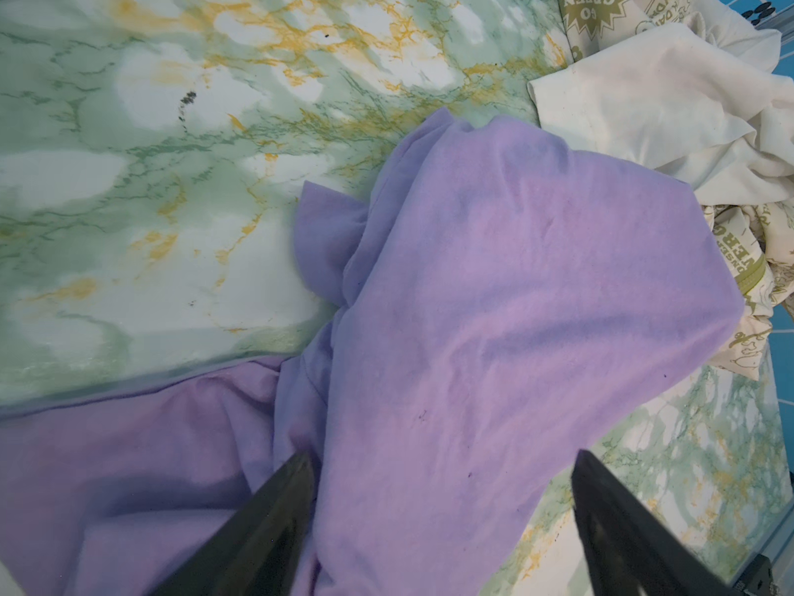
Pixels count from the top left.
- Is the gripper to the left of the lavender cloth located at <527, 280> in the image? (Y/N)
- Y
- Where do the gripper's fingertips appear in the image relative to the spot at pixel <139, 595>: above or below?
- above
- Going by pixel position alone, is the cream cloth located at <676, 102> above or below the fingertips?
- above
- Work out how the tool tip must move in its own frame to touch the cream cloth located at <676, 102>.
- 234 mm right, 85 mm up, 295 mm forward
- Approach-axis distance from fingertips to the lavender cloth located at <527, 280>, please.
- approximately 108 mm
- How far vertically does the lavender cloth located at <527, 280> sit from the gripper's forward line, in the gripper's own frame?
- 1 mm up
